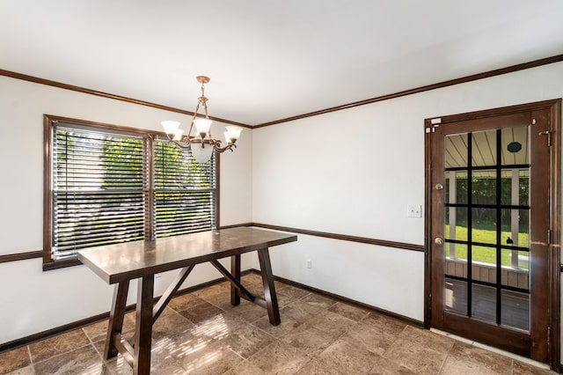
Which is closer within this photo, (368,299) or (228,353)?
(228,353)

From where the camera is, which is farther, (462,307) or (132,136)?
(132,136)

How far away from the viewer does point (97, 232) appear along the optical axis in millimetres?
2924

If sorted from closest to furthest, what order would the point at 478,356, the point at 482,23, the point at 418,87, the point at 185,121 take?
the point at 482,23 < the point at 478,356 < the point at 418,87 < the point at 185,121

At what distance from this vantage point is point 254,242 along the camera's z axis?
2727 mm

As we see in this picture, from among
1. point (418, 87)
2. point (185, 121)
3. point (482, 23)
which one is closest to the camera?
point (482, 23)

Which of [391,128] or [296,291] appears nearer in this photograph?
[391,128]

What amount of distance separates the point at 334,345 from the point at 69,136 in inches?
131

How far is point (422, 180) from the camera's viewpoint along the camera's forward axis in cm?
278

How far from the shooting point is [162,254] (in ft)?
7.36

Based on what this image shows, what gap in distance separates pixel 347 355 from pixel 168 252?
179cm

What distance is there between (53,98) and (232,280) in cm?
258

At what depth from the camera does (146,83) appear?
2693mm

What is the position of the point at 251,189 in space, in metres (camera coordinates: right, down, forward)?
(-0.52, 0.04, 4.62)

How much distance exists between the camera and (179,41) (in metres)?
1.93

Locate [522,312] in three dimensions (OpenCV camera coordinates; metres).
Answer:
(2.06, 1.07, 2.31)

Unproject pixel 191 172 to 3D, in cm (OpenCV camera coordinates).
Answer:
(-127, -20, 379)

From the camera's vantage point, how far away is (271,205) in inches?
171

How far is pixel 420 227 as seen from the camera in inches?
110

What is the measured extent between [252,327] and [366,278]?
1409mm

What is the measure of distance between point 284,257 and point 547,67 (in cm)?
351

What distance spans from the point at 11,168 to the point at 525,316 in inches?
185

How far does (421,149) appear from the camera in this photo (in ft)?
9.16
